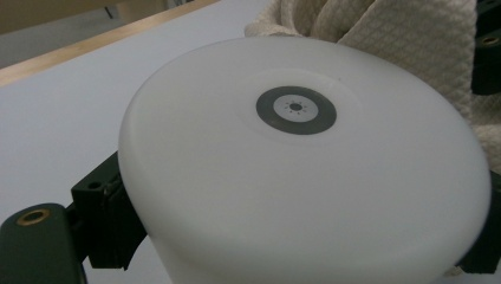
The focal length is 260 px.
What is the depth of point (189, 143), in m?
0.062
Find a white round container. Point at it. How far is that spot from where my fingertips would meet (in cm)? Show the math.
Where the fingertips would meet: pixel (273, 156), depth ≈ 11.2 cm
White round container: pixel (307, 160), depth ≈ 6.0 cm
Ahead = object depth − fingertip depth = 6.0 − 11.2 = -5.2 cm
Right of the fingertips ≈ 0.3 cm
Down from the fingertips ≈ -0.2 cm
Distance = √(ahead² + right² + down²) = √((-5.2)² + 0.3² + (-0.2)²) = 5.2 cm
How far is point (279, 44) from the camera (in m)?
0.098
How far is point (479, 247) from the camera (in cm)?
6.8
